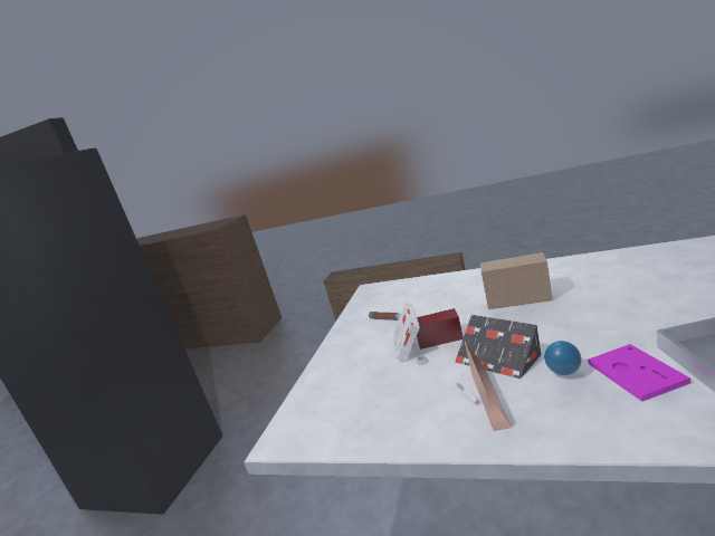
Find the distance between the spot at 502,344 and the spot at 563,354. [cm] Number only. 12.1
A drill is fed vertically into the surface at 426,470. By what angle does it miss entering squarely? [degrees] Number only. 90
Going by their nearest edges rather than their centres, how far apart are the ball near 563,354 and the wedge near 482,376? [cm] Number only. 9.5
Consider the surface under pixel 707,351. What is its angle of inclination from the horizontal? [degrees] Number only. 0
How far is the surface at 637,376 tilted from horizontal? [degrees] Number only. 0
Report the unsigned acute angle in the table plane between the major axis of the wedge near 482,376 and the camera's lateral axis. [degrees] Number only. 88
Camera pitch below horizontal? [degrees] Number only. 18
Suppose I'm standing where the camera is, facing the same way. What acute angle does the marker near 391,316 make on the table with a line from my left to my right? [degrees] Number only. 34
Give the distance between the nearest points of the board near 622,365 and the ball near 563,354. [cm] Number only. 1.9
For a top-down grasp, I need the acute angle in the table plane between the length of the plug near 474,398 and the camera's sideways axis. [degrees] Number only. 72
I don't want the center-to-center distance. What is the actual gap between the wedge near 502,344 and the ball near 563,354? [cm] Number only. 2.8
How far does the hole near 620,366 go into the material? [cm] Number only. 0.6
